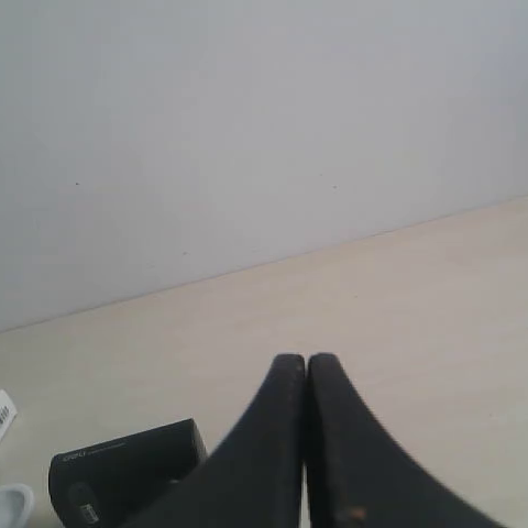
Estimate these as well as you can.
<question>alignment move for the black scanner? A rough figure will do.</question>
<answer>Jog 13 cm to the left and 19 cm down.</answer>
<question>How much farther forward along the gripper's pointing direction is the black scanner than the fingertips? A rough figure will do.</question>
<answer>17 cm in the pointing direction.</answer>
